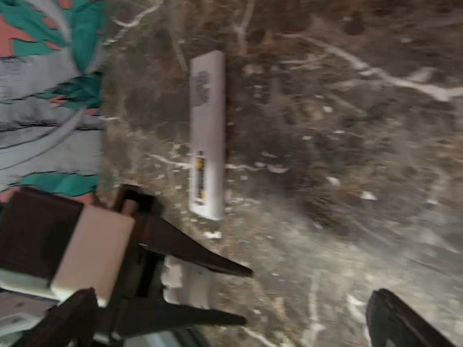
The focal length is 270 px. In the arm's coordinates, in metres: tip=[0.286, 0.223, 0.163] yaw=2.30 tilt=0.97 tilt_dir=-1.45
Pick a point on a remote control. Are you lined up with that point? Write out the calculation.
Remote control: at (209, 116)
Going straight down, the gripper lands at: (390, 228)
Error right in the image ~ -0.180 m
Error up in the image ~ 0.091 m
Image right, in the arm's axes = (cos(yaw), sin(yaw)) = (cos(2.30), sin(2.30)) = (-0.666, 0.746)
Image up, in the arm's axes = (-sin(yaw), cos(yaw)) = (-0.746, -0.666)
Move = error right * image right + error up * image up = -0.180 * (-0.666, 0.746) + 0.091 * (-0.746, -0.666) = (0.052, -0.195) m
Target = tip + move = (0.286, 0.223) + (0.052, -0.195) = (0.338, 0.028) m
Distance to move = sqrt(0.052**2 + (-0.195)**2) = 0.202 m
Lined up (within 0.02 m)? 0.202 >= 0.02, so no
